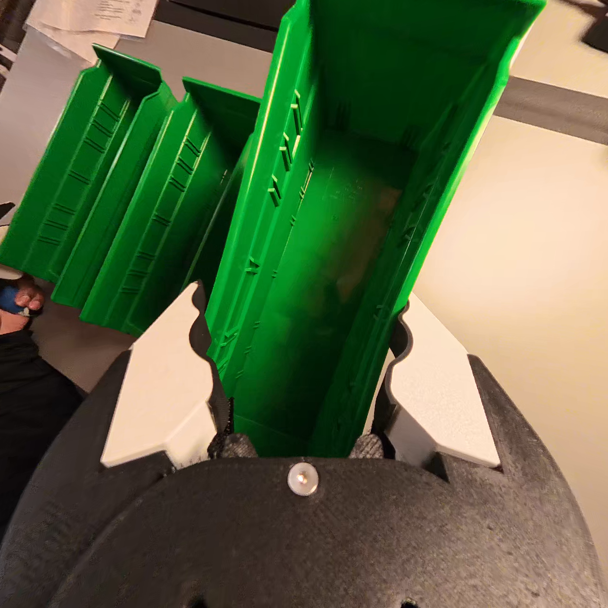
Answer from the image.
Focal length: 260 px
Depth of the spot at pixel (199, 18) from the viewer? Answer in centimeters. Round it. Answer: around 39 cm
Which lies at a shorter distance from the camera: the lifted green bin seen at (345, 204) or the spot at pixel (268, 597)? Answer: the spot at pixel (268, 597)
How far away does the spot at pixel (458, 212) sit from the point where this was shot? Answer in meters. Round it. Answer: around 0.30 m
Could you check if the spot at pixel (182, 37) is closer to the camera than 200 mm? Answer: nope
